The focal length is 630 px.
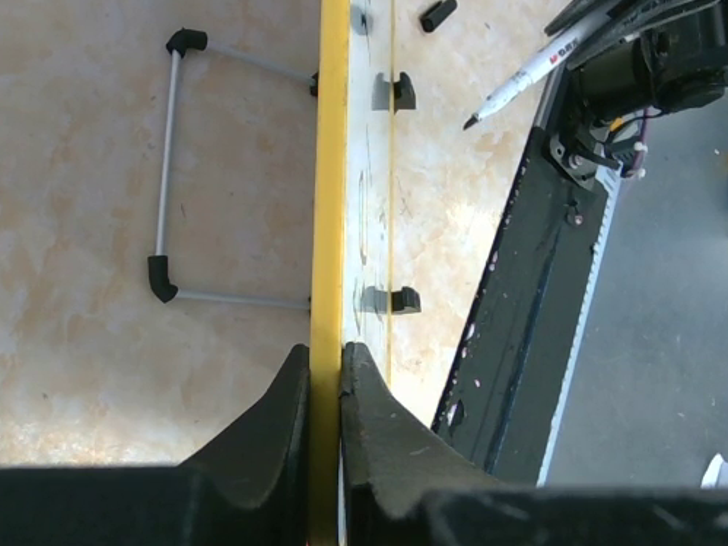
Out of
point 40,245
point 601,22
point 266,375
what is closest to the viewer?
point 601,22

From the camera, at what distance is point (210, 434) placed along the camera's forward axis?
1.135 ft

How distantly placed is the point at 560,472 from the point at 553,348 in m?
0.103

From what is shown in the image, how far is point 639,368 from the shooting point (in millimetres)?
631

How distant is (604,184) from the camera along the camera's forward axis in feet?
2.062

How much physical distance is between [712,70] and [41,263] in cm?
49.3

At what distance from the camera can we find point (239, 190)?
1.231 feet

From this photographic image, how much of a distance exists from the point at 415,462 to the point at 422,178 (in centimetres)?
40.8

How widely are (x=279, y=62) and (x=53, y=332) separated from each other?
21.9 cm

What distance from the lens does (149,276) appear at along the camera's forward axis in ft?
1.089

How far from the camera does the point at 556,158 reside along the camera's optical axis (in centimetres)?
57.2

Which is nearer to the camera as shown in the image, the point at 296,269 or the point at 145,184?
the point at 145,184

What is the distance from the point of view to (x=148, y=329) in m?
0.331

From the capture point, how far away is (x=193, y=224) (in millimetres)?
354

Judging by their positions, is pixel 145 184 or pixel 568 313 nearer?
pixel 145 184

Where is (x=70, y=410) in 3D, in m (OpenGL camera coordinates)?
(-0.145, -0.068, -0.301)

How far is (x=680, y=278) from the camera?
70.7 centimetres

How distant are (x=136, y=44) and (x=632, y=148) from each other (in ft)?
1.650

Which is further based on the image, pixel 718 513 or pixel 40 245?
pixel 40 245

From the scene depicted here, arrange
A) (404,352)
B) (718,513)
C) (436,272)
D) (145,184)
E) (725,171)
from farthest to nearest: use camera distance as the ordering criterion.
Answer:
(725,171) → (436,272) → (404,352) → (145,184) → (718,513)

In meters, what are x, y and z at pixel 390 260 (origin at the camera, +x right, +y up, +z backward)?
(0.017, 0.009, -0.439)

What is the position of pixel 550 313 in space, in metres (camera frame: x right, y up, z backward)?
(0.159, -0.035, -0.552)
